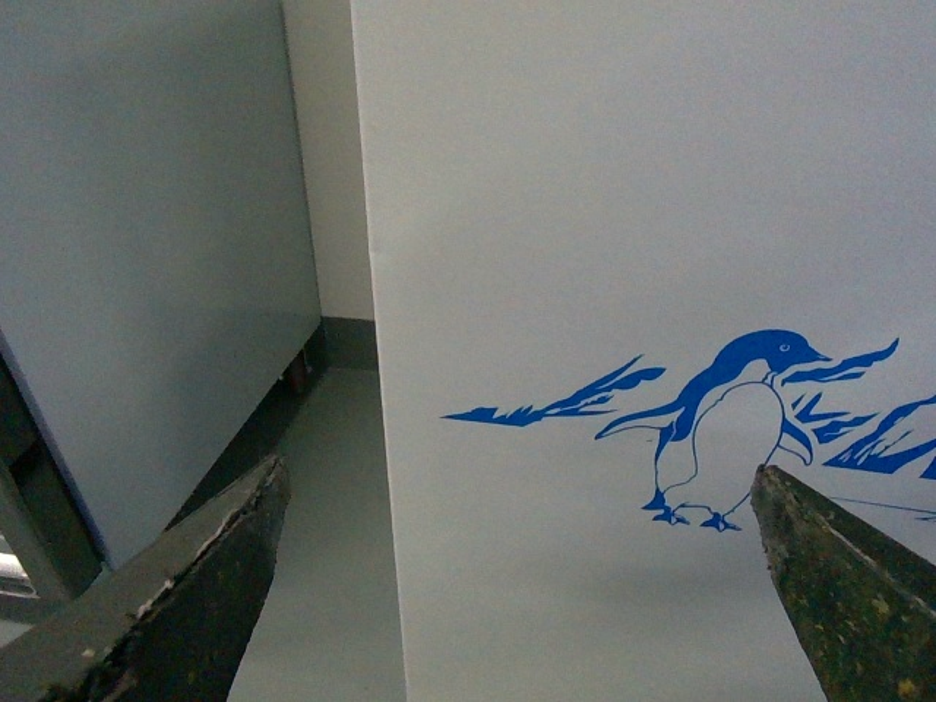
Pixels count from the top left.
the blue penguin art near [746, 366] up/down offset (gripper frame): down: 0.075 m
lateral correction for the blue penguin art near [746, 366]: right
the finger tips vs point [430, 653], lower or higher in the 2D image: higher
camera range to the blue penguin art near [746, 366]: 0.283 m
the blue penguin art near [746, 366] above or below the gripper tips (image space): above
